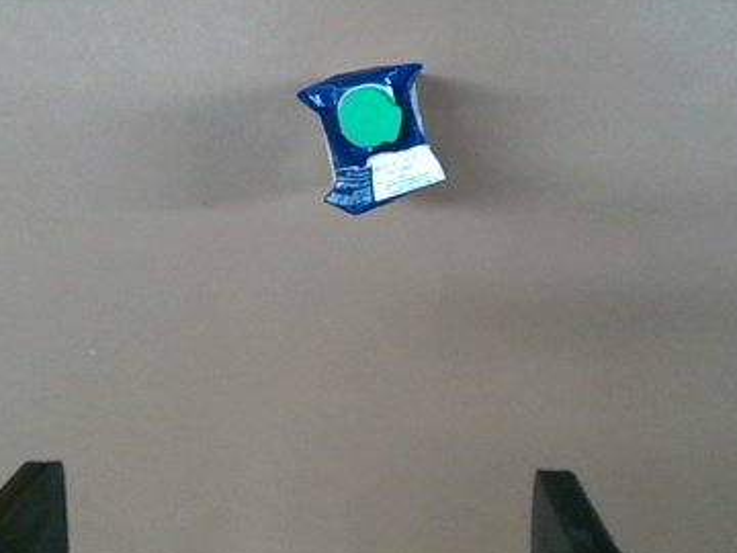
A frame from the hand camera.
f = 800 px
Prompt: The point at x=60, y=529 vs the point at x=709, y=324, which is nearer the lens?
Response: the point at x=60, y=529

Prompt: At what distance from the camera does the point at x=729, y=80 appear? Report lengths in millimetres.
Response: 602 mm

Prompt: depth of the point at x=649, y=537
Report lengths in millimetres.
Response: 684 mm

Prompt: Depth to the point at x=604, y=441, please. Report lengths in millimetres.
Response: 665 mm

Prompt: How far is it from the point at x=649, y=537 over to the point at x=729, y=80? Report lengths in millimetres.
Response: 379 mm

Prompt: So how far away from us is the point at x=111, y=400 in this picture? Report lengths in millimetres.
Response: 657 mm

